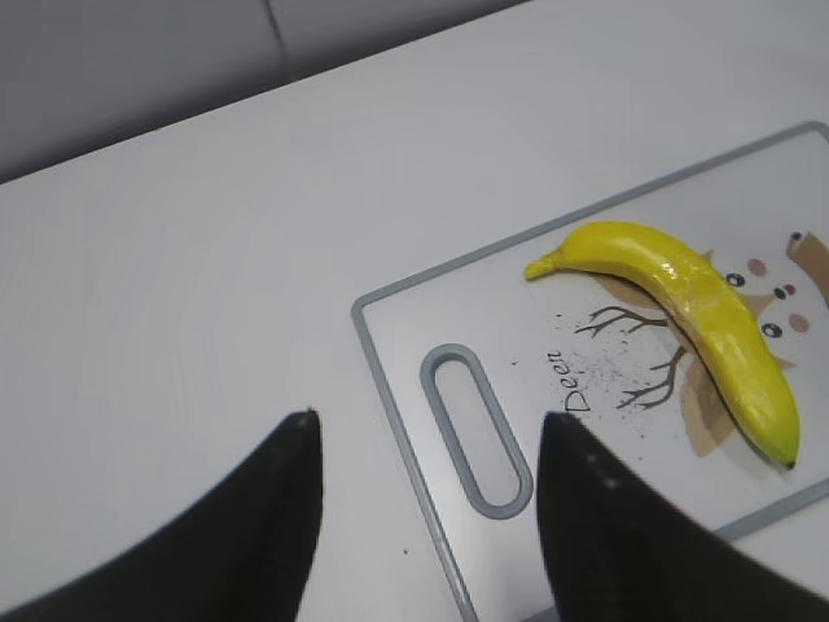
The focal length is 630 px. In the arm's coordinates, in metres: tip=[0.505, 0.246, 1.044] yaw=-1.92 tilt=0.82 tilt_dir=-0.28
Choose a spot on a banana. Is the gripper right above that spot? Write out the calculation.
Banana: at (637, 253)
Going straight down, the gripper lands at: (458, 561)
Error right in the picture: about 0.115 m
Error up in the picture: about 0.174 m
Picture right, in the arm's axes = (cos(yaw), sin(yaw)) = (cos(-1.92), sin(-1.92)) = (-0.342, -0.940)
Picture up, in the arm's axes = (-sin(yaw), cos(yaw)) = (0.940, -0.342)
Move = error right * picture right + error up * picture up = 0.115 * (-0.342, -0.940) + 0.174 * (0.940, -0.342) = (0.124, -0.168) m
Goal = tip + move = (0.505, 0.246) + (0.124, -0.168) = (0.629, 0.078) m
Length of the move = sqrt(0.124^2 + (-0.168)^2) = 0.209 m
Lined up (within 0.02 m)? 0.209 >= 0.02, so no
